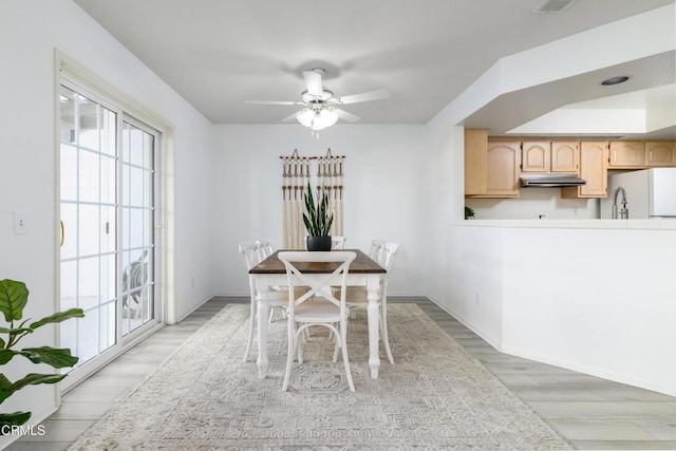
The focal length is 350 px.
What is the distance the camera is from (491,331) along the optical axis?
3176mm

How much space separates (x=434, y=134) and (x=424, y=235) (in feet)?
4.62

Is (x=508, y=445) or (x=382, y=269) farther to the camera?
(x=382, y=269)

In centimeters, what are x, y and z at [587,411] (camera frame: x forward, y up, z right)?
(202, -106, 143)

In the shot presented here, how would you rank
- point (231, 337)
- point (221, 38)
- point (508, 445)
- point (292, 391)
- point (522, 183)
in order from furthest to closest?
point (522, 183) → point (231, 337) → point (221, 38) → point (292, 391) → point (508, 445)

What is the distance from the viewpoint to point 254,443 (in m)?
1.72

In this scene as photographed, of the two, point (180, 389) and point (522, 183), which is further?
point (522, 183)

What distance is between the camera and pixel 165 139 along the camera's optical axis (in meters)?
3.73

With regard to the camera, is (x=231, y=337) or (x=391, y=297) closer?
(x=231, y=337)

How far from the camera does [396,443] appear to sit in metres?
1.73

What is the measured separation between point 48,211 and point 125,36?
148cm

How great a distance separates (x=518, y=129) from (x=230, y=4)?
379cm

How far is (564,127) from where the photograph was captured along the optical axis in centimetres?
457

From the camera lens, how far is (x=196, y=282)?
446 cm

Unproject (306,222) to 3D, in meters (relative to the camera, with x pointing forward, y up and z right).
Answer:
(3.13, 0.03, -0.28)

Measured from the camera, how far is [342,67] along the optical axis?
10.4 feet

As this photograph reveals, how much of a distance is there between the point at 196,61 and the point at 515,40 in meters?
2.63

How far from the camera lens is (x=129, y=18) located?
2.41 metres

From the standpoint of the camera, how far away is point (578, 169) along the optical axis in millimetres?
4852

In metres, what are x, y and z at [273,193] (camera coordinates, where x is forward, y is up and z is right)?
(5.10, 0.46, -0.94)

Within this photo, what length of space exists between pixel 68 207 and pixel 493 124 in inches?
163

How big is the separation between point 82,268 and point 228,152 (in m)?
2.92

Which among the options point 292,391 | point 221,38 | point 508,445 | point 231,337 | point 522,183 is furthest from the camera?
point 522,183
